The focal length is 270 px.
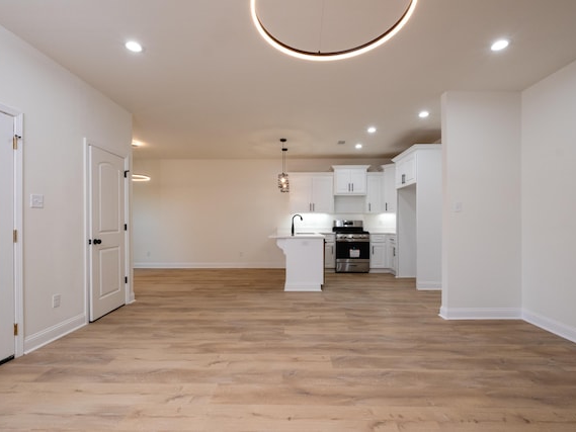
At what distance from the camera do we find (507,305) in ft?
11.5

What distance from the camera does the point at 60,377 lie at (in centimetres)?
206

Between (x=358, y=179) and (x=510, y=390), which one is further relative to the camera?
(x=358, y=179)

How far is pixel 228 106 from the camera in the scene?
3.79 m

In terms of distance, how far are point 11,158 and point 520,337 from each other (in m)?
5.15

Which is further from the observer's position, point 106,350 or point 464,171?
point 464,171

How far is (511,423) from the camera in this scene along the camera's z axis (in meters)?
1.68

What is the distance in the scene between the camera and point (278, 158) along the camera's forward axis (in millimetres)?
6995

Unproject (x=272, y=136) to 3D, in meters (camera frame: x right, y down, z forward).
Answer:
(-0.29, -1.51, 5.18)

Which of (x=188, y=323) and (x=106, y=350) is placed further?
(x=188, y=323)

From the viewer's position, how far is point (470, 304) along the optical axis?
137 inches

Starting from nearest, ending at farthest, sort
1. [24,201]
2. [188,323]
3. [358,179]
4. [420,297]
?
[24,201], [188,323], [420,297], [358,179]

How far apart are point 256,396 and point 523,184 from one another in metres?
3.83

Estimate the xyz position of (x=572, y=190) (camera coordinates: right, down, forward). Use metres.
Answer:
(2.88, -0.26, 2.87)

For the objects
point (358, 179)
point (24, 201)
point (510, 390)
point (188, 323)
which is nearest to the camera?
point (510, 390)

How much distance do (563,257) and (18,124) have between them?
5445 millimetres

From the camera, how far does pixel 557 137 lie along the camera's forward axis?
9.98ft

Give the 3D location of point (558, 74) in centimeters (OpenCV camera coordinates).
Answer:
(288, -151, 302)

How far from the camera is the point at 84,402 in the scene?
179 centimetres

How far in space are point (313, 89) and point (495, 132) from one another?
232cm

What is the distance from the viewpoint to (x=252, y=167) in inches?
277

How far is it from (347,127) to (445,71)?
1.91m

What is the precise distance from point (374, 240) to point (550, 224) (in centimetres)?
352
